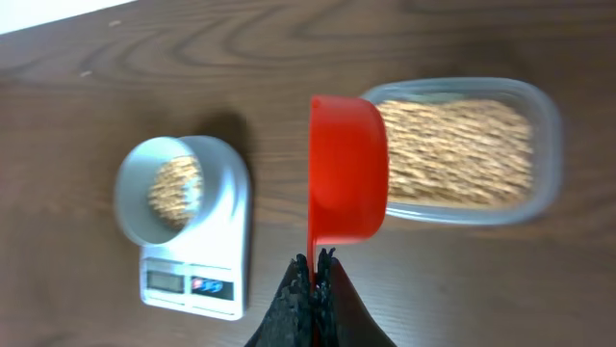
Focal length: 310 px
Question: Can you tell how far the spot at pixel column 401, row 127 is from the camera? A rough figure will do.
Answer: 29 cm

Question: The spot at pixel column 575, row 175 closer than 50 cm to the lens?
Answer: yes

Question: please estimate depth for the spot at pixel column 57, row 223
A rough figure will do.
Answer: 52 cm

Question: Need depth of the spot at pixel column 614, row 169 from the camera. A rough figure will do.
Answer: 28 cm

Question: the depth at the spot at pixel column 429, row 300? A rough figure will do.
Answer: 32 cm

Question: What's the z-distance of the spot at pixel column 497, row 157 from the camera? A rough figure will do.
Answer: 27 cm

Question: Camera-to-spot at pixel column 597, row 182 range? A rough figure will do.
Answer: 28 cm

